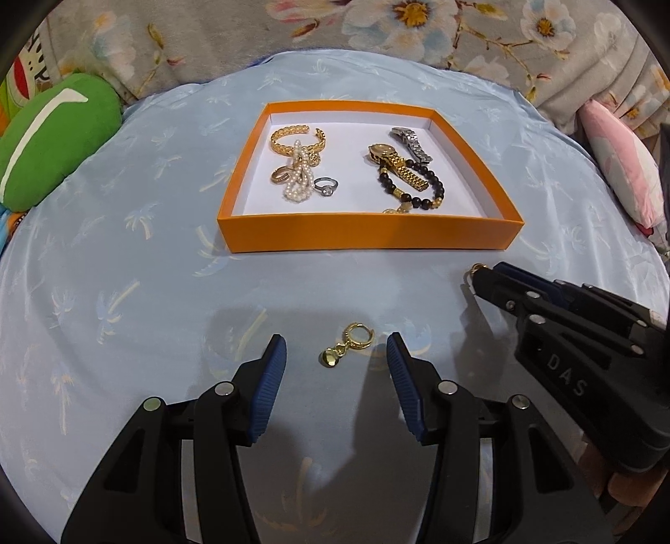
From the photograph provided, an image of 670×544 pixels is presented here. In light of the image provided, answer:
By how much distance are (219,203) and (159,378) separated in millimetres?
139

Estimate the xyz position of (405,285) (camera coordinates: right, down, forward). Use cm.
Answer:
(4.2, 0.8, 15.0)

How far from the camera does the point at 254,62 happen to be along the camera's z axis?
1.178 feet

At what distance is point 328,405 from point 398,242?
105 millimetres

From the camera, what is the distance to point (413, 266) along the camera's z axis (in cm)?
15.8

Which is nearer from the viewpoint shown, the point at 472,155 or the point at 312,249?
the point at 312,249

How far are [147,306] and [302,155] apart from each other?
167mm

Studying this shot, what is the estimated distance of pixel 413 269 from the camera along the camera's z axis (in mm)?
157

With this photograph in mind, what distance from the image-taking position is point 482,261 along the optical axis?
0.538 feet

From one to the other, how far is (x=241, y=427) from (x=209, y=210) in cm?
16.8

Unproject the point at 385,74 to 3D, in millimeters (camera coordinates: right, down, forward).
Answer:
(82, -323, 324)

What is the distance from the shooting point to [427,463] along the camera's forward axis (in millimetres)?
92

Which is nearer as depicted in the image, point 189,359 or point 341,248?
point 189,359

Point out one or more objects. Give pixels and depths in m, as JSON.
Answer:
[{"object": "dangling gold earring", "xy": [347, 345], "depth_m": 0.126}, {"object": "orange box", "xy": [369, 234], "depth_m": 0.152}, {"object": "pale blue cloth", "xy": [125, 317], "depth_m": 0.126}]

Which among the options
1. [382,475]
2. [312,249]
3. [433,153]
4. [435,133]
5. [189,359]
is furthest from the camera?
[435,133]

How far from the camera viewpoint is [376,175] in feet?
0.69

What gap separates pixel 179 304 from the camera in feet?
0.44

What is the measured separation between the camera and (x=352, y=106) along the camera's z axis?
25.7 cm
